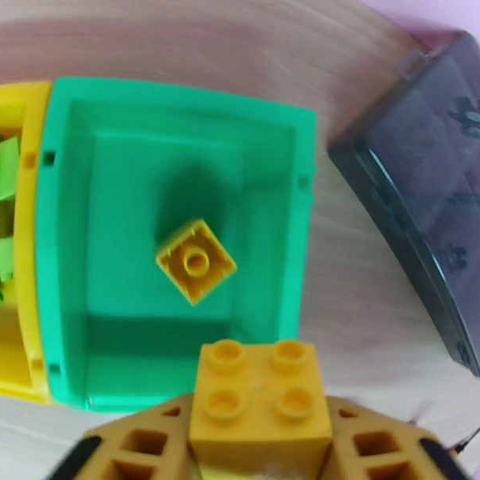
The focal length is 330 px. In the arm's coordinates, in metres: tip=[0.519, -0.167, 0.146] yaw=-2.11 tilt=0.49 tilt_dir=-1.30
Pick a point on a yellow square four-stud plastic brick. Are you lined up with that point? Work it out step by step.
Yellow square four-stud plastic brick: at (260, 395)
Going straight down, the gripper lands at: (265, 409)
Offset right in the picture ~ -0.008 m
Offset up in the picture ~ 0.016 m
Picture right, in the arm's axes = (cos(yaw), sin(yaw)) = (cos(-2.11), sin(-2.11)) = (-0.513, -0.858)
Picture up, in the arm's axes = (-sin(yaw), cos(yaw)) = (0.858, -0.513)
Move = offset right * picture right + offset up * picture up = -0.008 * (-0.513, -0.858) + 0.016 * (0.858, -0.513) = (0.018, -0.001) m
New position = tip + move = (0.519, -0.167) + (0.018, -0.001) = (0.537, -0.168) m
Distance to move = sqrt(0.018**2 + (-0.001)**2) = 0.018 m
Lined up (within 0.02 m)? 0.018 < 0.02, so yes
